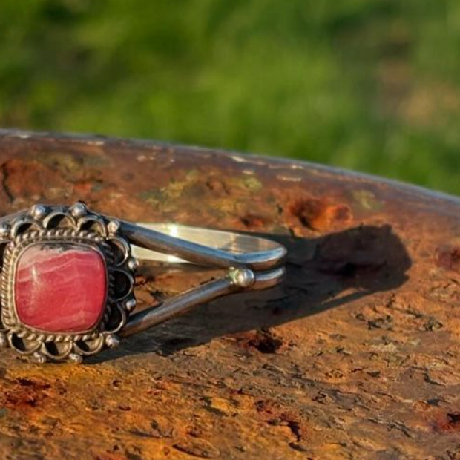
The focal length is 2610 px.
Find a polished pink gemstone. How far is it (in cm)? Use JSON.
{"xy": [59, 288], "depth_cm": 35.0}
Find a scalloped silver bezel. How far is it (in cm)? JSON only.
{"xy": [57, 234], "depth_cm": 35.4}
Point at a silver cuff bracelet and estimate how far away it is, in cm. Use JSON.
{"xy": [56, 272], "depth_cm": 35.3}
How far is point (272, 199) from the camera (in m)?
0.40
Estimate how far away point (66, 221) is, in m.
0.35
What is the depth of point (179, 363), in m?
0.35
